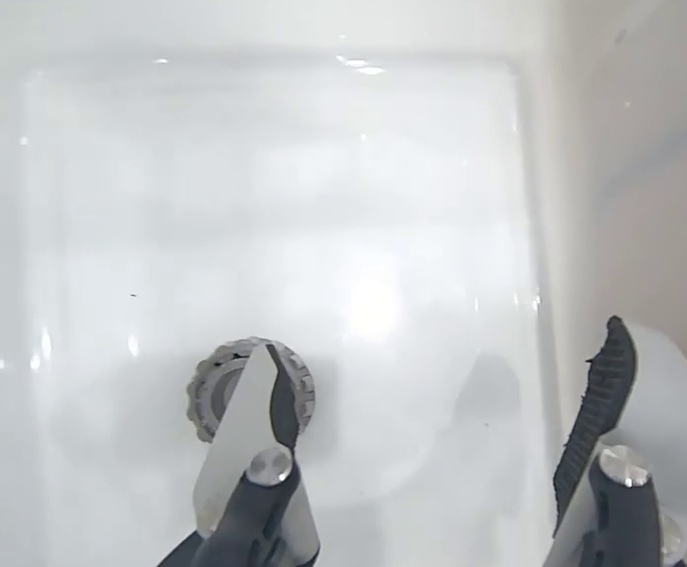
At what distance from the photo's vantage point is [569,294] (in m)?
0.160

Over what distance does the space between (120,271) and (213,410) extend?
0.055 meters

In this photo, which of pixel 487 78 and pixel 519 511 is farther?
pixel 487 78

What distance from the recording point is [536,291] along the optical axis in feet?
0.534

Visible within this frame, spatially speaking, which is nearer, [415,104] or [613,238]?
[613,238]

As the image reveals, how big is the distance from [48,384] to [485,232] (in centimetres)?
15.1

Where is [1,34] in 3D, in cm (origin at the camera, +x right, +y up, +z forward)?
(-11.3, 8.2, 18.0)

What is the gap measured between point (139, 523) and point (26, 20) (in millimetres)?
171

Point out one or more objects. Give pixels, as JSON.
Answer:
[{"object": "small toothed bearing", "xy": [220, 389]}]

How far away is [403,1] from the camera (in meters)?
0.182

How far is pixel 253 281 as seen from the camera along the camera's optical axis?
0.166 metres

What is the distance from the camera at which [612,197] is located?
14.5cm

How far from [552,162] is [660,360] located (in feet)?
0.353

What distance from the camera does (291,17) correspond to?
18.1cm

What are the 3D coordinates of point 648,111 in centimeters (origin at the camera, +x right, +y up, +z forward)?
(8.4, 4.9, 12.5)

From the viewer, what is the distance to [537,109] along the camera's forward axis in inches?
6.82

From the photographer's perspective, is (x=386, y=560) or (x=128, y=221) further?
(x=128, y=221)

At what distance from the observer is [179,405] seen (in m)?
0.159
